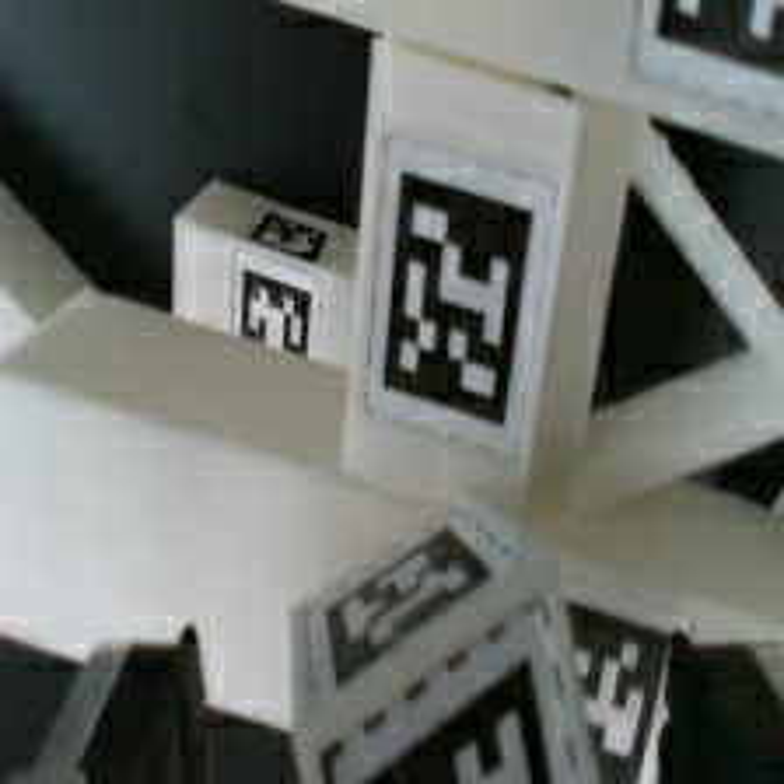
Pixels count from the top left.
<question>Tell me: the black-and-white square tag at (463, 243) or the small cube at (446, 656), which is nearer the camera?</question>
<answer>Going with the small cube.</answer>
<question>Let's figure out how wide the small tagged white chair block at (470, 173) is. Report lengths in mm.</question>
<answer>Around 29 millimeters, I'd say.</answer>
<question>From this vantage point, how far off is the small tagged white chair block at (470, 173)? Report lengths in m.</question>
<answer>Estimated at 0.082 meters.</answer>
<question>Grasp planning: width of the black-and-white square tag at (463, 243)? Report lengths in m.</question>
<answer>roughly 0.024 meters</answer>
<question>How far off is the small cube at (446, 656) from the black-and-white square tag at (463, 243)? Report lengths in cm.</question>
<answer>Somewhere around 3.8 centimeters.</answer>
